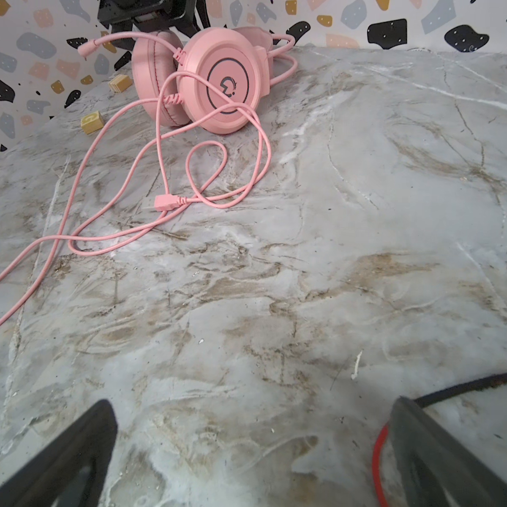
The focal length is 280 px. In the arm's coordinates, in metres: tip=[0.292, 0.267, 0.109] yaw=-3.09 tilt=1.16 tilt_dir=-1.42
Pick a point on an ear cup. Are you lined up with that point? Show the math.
Ear cup: at (154, 64)
Spot straight below the gripper: (286, 449)
Gap right in the image ≈ -0.110 m
Gap up in the image ≈ 0.337 m
Image right, in the arm's axes = (cos(yaw), sin(yaw)) = (cos(-3.09), sin(-3.09)) = (-0.999, -0.052)
Image up, in the arm's axes = (-sin(yaw), cos(yaw)) = (0.052, -0.999)
Move = gap right * image right + gap up * image up = -0.110 * (-0.999, -0.052) + 0.337 * (0.052, -0.999) = (0.127, -0.331) m
New position = tip + move = (0.292, 0.267) + (0.127, -0.331) = (0.419, -0.064) m
Distance to move = sqrt(0.127^2 + (-0.331)^2) = 0.355 m
Lined up (within 0.02 m)? 0.355 >= 0.02, so no
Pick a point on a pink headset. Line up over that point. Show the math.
Pink headset: at (230, 57)
Spot straight below the gripper: (286, 449)
Gap right in the image ≈ -0.022 m
Gap up in the image ≈ 0.326 m
Image right, in the arm's axes = (cos(yaw), sin(yaw)) = (cos(-3.09), sin(-3.09)) = (-0.999, -0.052)
Image up, in the arm's axes = (-sin(yaw), cos(yaw)) = (0.052, -0.999)
Move = gap right * image right + gap up * image up = -0.022 * (-0.999, -0.052) + 0.326 * (0.052, -0.999) = (0.039, -0.325) m
New position = tip + move = (0.292, 0.267) + (0.039, -0.325) = (0.331, -0.058) m
Distance to move = sqrt(0.039^2 + (-0.325)^2) = 0.327 m
Lined up already (within 0.02 m)? 0.327 >= 0.02, so no
